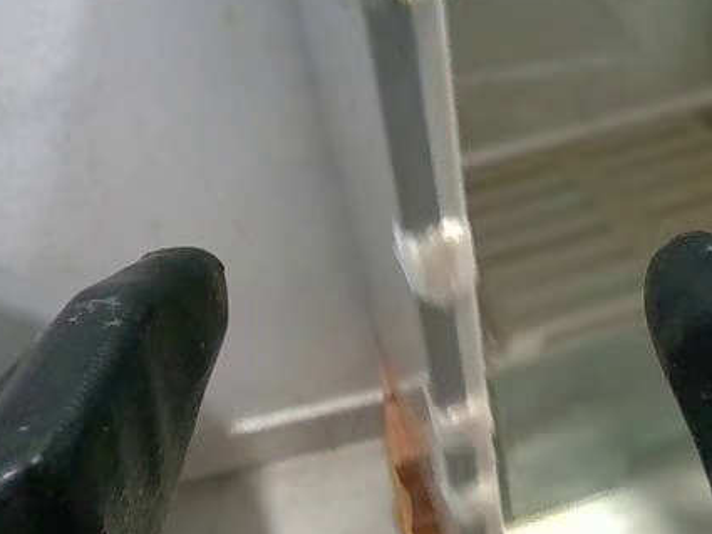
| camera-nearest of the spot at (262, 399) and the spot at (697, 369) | The spot at (697, 369). |
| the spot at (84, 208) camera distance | 78 cm. |
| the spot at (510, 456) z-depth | 57 cm. |
